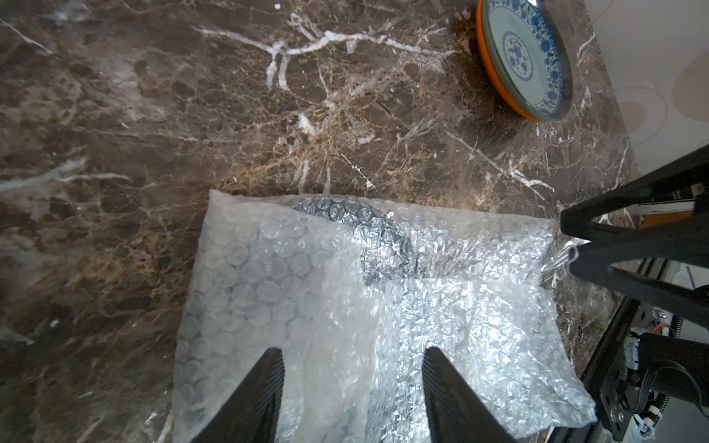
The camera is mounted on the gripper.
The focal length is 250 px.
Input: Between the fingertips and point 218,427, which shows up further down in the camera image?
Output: point 218,427
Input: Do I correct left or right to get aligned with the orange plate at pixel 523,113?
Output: right
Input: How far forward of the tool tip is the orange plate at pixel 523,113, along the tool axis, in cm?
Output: 20.7
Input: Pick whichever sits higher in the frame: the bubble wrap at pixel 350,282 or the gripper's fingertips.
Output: the bubble wrap at pixel 350,282
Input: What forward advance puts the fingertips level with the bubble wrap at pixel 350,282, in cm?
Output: 3.9
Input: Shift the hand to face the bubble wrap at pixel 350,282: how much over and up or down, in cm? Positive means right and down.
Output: +0.0, -0.4
